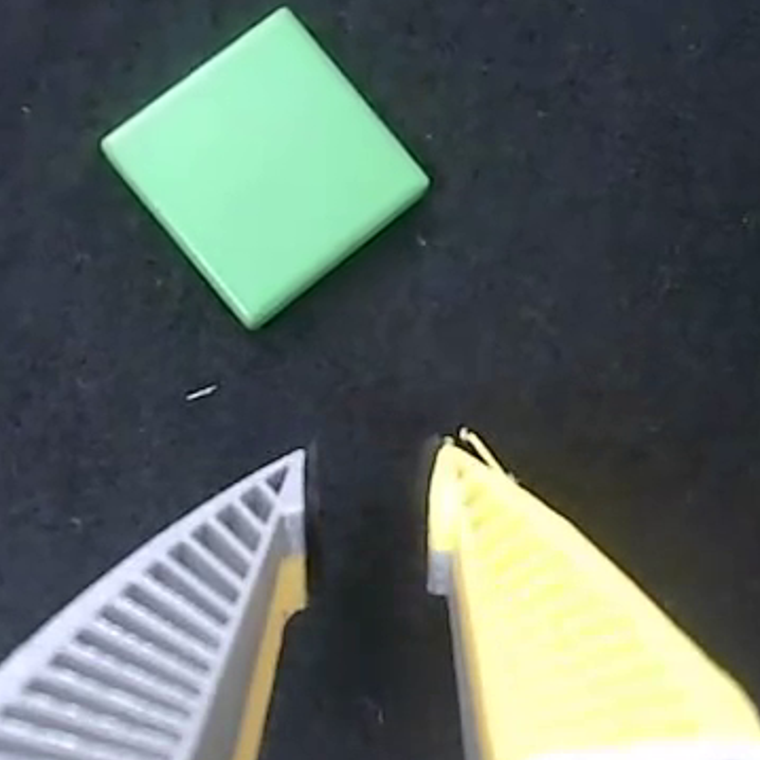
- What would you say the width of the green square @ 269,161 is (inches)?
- 1.4 in
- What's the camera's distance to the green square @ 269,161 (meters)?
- 0.142 m
